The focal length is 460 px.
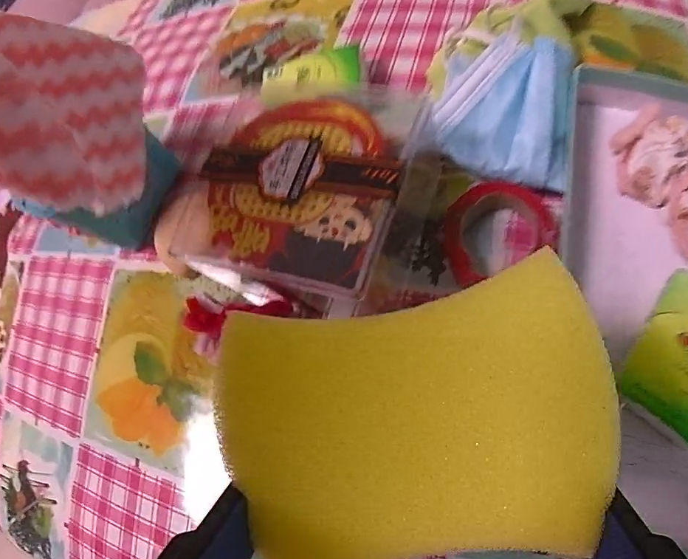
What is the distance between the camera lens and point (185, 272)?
25.9 centimetres

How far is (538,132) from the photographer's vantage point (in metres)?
0.200

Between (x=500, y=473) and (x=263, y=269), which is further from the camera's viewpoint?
(x=263, y=269)

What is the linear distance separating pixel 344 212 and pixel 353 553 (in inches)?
4.79

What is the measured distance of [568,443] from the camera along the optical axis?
86 mm

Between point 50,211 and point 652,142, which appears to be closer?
point 652,142

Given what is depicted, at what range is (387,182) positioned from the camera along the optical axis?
17.2 cm

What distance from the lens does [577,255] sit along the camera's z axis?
19.3 cm

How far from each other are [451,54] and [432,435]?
0.232 meters

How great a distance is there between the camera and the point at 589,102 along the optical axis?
218mm

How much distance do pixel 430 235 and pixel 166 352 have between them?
0.540 ft

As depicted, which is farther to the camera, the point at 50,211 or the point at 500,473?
the point at 50,211

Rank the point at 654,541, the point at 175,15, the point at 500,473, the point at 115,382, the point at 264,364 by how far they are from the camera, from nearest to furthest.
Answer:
the point at 654,541, the point at 500,473, the point at 264,364, the point at 115,382, the point at 175,15

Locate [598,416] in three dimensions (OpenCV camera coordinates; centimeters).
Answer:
(5.7, 2.9, 8.7)

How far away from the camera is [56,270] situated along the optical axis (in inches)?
12.34

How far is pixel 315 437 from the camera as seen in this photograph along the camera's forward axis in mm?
101

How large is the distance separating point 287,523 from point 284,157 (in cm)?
14.4

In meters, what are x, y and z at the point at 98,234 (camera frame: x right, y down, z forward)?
(-0.153, -0.034, 0.253)

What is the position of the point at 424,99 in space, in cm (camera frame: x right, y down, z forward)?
(3.2, -7.9, 18.5)

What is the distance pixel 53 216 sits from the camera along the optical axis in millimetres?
220

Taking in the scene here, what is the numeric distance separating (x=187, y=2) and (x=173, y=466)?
1.382ft

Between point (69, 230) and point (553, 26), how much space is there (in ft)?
1.211

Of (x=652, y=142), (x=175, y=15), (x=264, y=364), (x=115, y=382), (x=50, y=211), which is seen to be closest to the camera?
(x=264, y=364)
